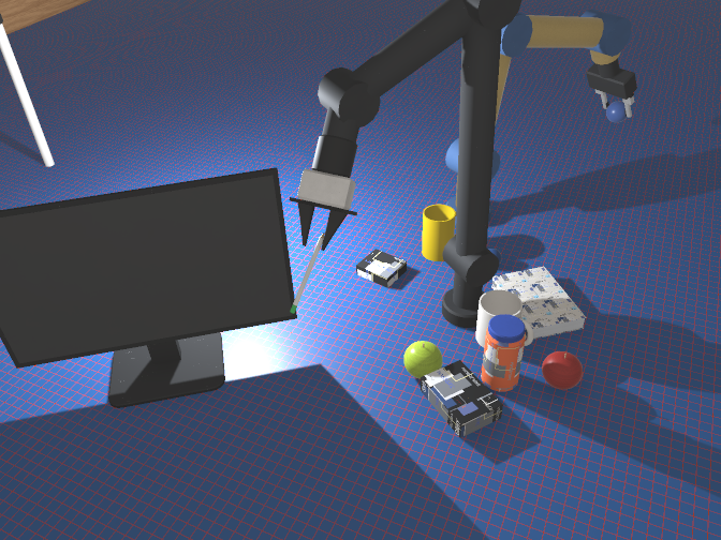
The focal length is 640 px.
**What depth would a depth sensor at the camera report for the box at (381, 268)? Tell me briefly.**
About 1.42 m from the camera.

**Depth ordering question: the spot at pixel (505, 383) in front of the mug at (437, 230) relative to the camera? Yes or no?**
yes

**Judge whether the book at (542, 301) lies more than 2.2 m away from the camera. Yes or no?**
no

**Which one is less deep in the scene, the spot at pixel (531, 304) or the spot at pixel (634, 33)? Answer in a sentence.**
The spot at pixel (531, 304) is closest.

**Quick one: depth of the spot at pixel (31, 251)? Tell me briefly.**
Approximately 1.01 m.

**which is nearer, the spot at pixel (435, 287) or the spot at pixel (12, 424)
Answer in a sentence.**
The nearer one is the spot at pixel (12, 424).

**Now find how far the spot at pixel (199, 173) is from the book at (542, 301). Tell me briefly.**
Around 1.07 m, point to point.

